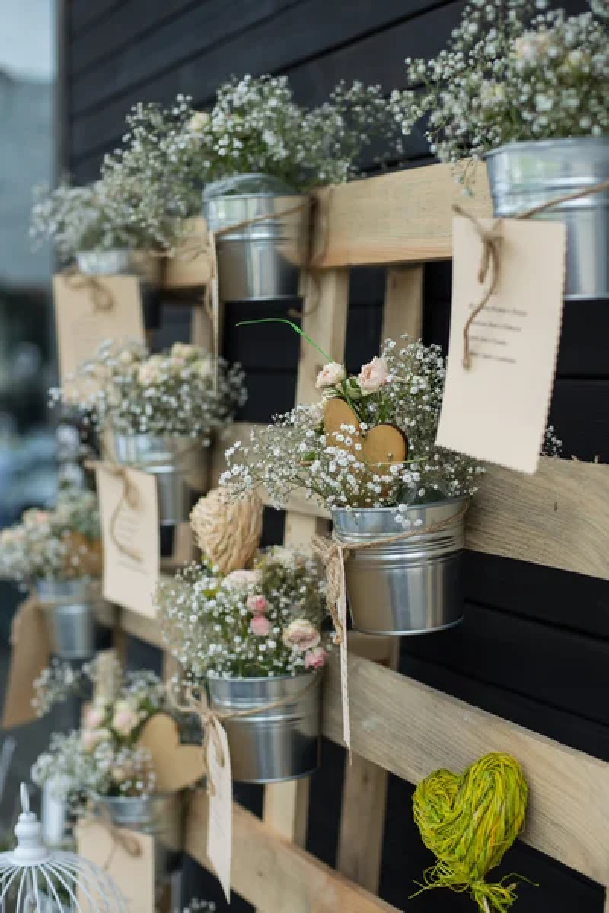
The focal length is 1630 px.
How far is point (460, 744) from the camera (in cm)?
137.2
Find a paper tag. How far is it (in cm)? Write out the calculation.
Position in the image: (503, 343)
Opposite edges: (491, 461), (518, 221)
Span in the image = sqrt((518 - 491)**2 + (461 - 221)**2) = 242 px
True span ~ 17.4 cm
Depth = focal length * true span / span in the image = 1630 * 17.4 / 242 = 117.2 cm
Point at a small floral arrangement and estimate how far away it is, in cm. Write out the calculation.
Position in the image: (349, 437)
Opposite edges: (221, 480), (437, 419)
Span in the image = sqrt((437 - 221)**2 + (480 - 419)**2) = 224 px
True span ~ 18.3 cm
Depth = focal length * true span / span in the image = 1630 * 18.3 / 224 = 133.2 cm
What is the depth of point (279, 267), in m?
1.499
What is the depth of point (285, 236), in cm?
149.3
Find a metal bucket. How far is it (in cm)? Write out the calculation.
Position in the image: (404, 569)
Opposite edges: (404, 633), (408, 508)
Span in the image = sqrt((408 - 404)**2 + (633 - 508)**2) = 125 px
True span ~ 10.2 cm
Depth = focal length * true span / span in the image = 1630 * 10.2 / 125 = 133.0 cm
